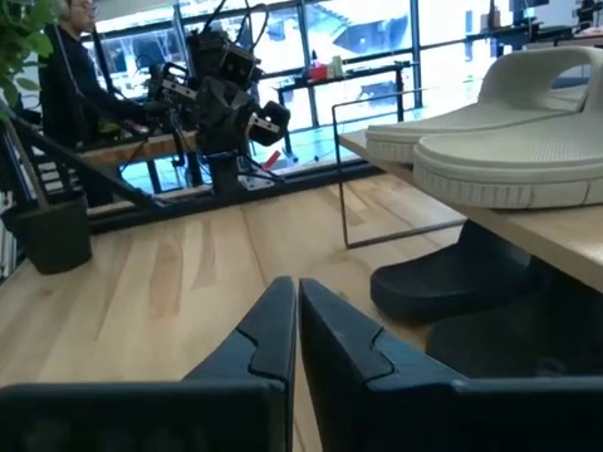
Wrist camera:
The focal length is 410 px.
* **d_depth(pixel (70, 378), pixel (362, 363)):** 28.7 cm
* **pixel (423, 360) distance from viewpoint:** 6.8 cm
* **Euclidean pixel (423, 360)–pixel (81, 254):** 63.4 cm
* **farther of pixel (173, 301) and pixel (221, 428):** pixel (173, 301)
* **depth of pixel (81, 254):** 59.3 cm
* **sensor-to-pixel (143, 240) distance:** 65.9 cm
